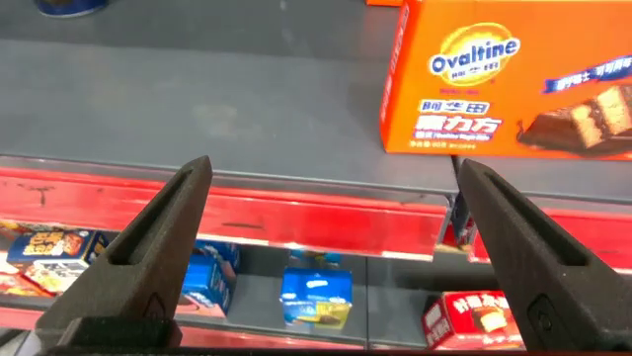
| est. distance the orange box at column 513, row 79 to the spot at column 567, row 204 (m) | 0.084 |
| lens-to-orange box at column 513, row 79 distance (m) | 0.167 |
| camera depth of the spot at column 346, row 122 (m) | 0.232 |
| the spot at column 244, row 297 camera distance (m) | 0.560 |
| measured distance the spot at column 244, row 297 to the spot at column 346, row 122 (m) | 0.435 |
